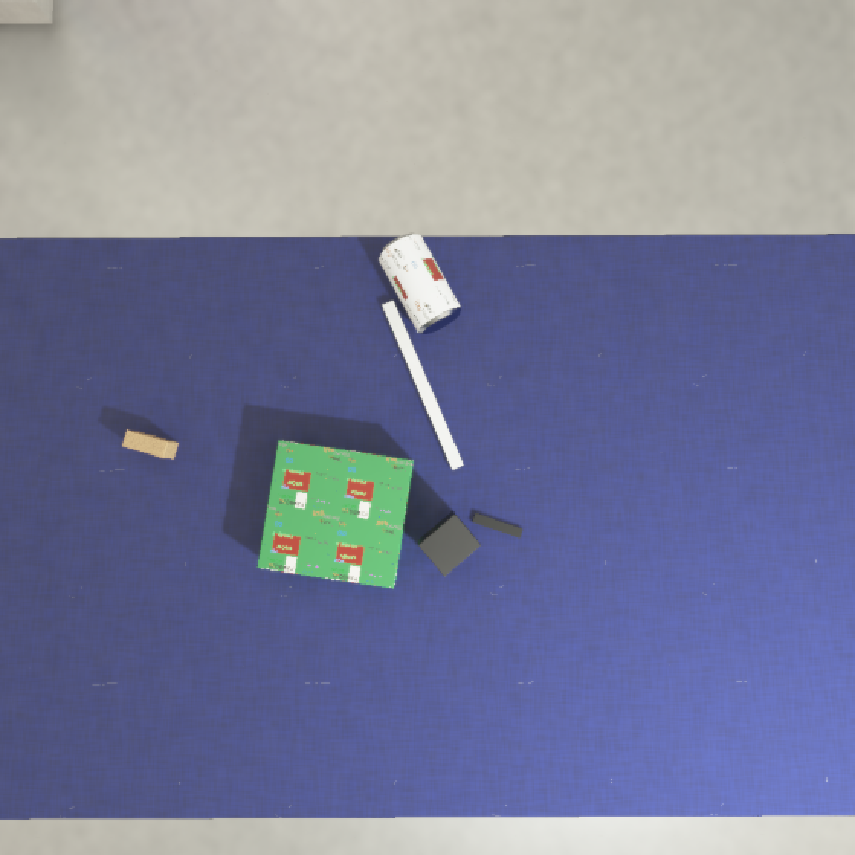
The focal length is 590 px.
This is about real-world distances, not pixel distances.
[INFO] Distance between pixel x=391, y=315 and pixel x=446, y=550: 329 millimetres
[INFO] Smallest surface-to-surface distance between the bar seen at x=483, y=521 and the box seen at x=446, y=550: 10 millimetres
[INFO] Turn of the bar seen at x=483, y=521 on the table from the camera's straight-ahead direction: 71°
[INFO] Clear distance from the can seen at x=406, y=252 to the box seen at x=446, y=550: 242 millimetres
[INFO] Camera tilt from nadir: 4°
